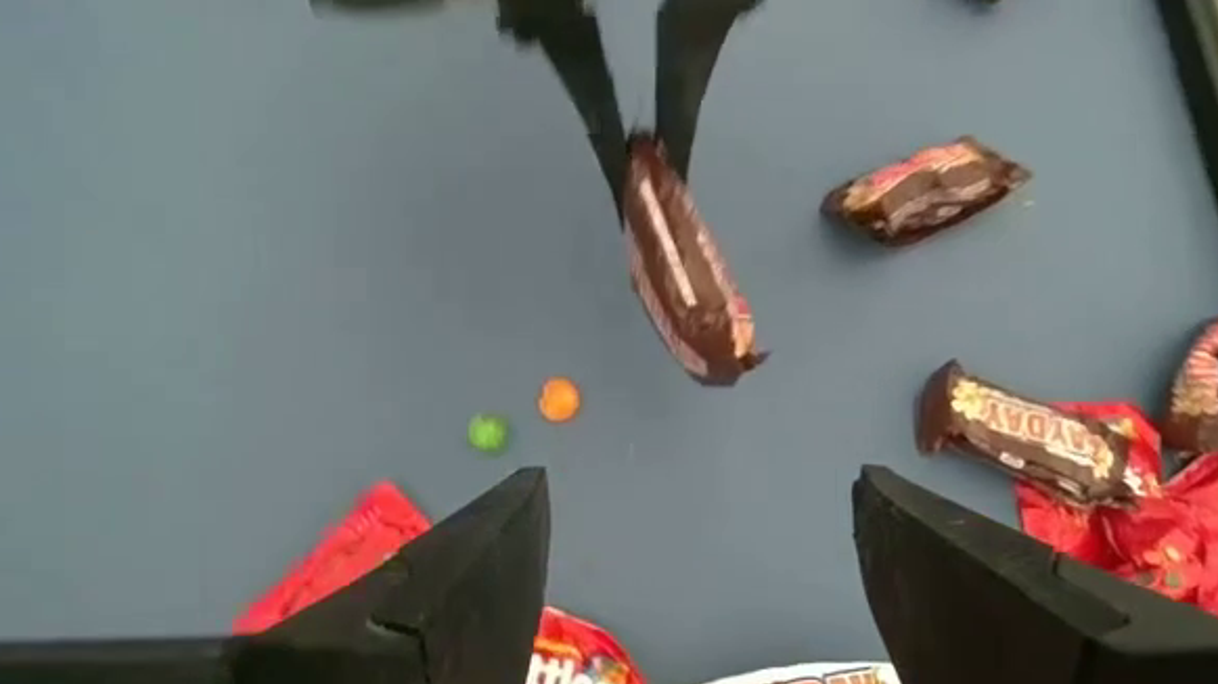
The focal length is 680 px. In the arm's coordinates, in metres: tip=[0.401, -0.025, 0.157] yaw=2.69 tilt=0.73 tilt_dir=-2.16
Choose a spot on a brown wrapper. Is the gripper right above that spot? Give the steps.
Brown wrapper: at (697, 306)
Where the gripper would land: (615, 574)
Error right in the picture ≈ 0.016 m
Error up in the picture ≈ 0.071 m
Picture right, in the arm's axes = (cos(yaw), sin(yaw)) = (cos(2.69), sin(2.69)) = (-0.900, 0.436)
Picture up, in the arm's axes = (-sin(yaw), cos(yaw)) = (-0.436, -0.900)
Move = error right * picture right + error up * picture up = 0.016 * (-0.900, 0.436) + 0.071 * (-0.436, -0.900) = (-0.045, -0.057) m
Goal = tip + move = (0.401, -0.025) + (-0.045, -0.057) = (0.356, -0.082) m
Distance to move = sqrt((-0.045)^2 + (-0.057)^2) = 0.073 m
Lined up (within 0.02 m)? 0.073 >= 0.02, so no
